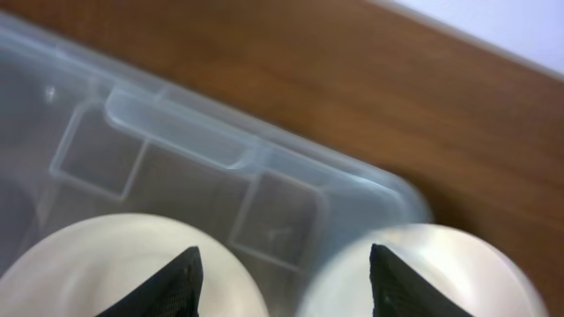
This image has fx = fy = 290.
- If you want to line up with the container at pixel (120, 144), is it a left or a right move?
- left
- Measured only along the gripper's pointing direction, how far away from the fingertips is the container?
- about 17.1 cm
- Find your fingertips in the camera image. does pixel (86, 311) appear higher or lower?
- lower
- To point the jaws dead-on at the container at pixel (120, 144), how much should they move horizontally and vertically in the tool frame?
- 14.8 cm left; 2.7 cm down
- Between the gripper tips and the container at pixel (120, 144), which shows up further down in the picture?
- the gripper tips
